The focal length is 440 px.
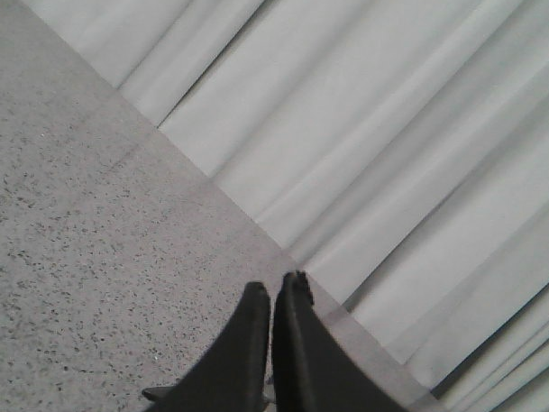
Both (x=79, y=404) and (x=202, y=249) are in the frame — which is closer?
(x=79, y=404)

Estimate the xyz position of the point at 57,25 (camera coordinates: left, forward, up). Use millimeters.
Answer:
(287, 583, 238)

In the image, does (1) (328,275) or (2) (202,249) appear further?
(1) (328,275)

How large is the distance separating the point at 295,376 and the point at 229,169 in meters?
0.602

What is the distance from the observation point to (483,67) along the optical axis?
647 mm

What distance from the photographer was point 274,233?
679 mm

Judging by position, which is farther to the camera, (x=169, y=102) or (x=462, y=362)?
(x=462, y=362)

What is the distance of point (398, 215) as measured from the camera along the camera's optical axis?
0.668 m

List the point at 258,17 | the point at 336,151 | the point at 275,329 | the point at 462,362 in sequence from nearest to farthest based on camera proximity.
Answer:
the point at 275,329, the point at 258,17, the point at 336,151, the point at 462,362

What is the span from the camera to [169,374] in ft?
0.873

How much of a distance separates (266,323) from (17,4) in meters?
0.630

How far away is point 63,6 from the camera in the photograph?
57.5cm

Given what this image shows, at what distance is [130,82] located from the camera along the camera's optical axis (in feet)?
2.018

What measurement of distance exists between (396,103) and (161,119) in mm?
328

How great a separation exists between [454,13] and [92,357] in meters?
0.595

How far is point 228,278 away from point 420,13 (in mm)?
438

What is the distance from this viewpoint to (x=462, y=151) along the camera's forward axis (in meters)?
0.639

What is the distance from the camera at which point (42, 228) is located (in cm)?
27.2

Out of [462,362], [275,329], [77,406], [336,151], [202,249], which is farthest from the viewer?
[462,362]

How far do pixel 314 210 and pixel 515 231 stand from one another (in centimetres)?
30.3

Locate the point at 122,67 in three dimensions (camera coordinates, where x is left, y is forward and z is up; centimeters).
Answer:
(20.8, 60.2, 18.9)

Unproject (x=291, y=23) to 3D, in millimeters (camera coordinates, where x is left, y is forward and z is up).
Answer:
(-23, 582, 241)

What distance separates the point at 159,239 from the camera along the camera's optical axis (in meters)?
0.383
